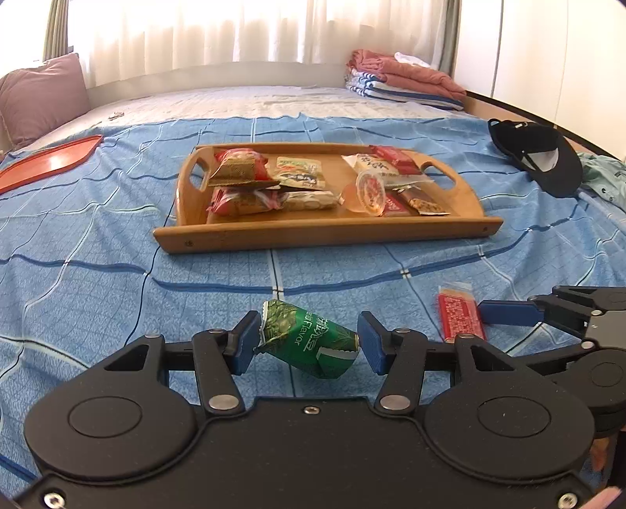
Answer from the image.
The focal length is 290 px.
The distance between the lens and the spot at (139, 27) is 101 centimetres.
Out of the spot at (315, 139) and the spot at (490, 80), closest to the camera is the spot at (315, 139).
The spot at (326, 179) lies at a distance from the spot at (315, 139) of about 18 centimetres.
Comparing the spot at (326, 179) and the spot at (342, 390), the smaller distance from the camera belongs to the spot at (342, 390).
